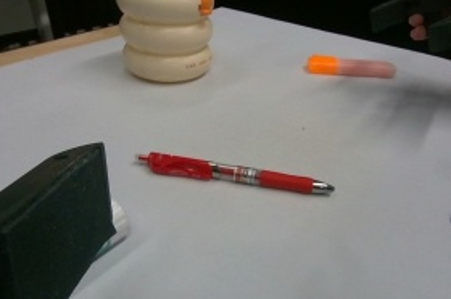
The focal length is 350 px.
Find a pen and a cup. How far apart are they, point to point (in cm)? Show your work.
Pen: pixel (168, 164), depth ≈ 26.2 cm
Cup: pixel (166, 2), depth ≈ 34.4 cm
Difference across the image ≈ 15.7 cm
Depth difference = 34.4 - 26.2 = 8.2 cm
Total distance = sqrt(difference across the image^2 + depth difference^2) = sqrt(15.7^2 + 8.2^2) = 17.7 cm
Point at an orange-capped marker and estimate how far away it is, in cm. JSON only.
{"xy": [322, 65], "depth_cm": 45.3}
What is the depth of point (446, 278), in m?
0.20
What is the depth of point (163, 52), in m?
0.37
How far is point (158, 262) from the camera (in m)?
0.20
